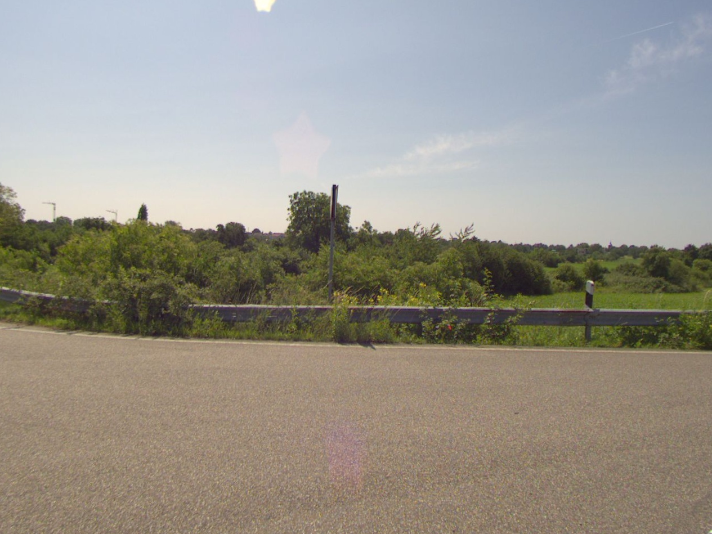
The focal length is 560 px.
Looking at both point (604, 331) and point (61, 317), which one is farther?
point (604, 331)

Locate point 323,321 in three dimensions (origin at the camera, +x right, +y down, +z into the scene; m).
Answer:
(-0.58, 0.93, 9.99)

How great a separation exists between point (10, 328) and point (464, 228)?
64.0m

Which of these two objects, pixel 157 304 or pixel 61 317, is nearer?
pixel 157 304

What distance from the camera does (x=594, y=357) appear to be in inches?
349

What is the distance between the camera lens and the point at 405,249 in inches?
2598

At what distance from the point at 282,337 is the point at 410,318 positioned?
7.68 feet

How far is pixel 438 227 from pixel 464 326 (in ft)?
183

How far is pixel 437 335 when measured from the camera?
1022cm

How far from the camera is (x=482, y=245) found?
75284 millimetres

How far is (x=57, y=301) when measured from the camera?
9.98 meters

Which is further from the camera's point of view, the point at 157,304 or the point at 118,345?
the point at 157,304

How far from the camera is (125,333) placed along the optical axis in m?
9.67

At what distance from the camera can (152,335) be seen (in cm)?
948

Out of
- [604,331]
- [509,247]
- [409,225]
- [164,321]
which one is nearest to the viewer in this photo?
[164,321]

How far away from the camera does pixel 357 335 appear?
9.78 meters

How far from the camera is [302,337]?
960 centimetres

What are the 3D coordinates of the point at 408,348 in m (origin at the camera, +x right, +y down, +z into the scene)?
(0.80, 1.22, 8.96)

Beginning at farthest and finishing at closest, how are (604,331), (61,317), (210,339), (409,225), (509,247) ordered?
1. (509,247)
2. (409,225)
3. (604,331)
4. (61,317)
5. (210,339)

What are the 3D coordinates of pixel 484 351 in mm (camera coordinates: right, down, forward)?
(1937, 1252, 8967)

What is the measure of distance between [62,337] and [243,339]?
308cm

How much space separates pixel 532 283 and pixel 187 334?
261 feet

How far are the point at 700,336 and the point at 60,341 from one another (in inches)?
441
